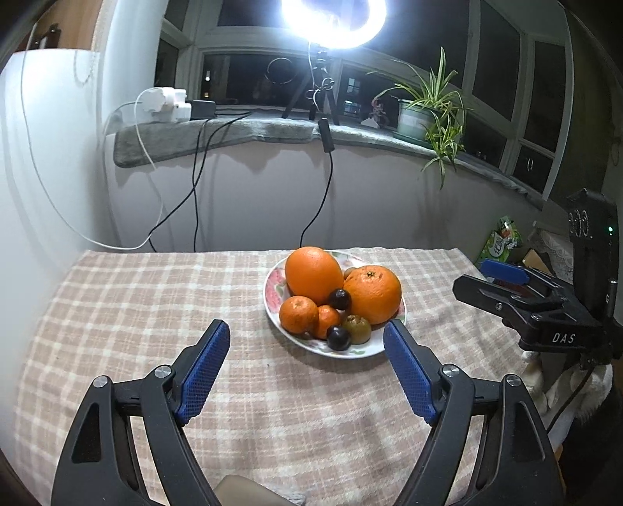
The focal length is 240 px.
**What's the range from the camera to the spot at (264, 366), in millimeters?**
about 231 mm

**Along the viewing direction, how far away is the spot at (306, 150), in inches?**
about 17.9 in

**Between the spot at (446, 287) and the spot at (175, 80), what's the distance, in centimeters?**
about 127.2 cm

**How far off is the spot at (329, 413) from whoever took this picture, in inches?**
about 7.6 in

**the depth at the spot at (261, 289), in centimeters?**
about 32.3 cm

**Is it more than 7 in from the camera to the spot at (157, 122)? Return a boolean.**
true

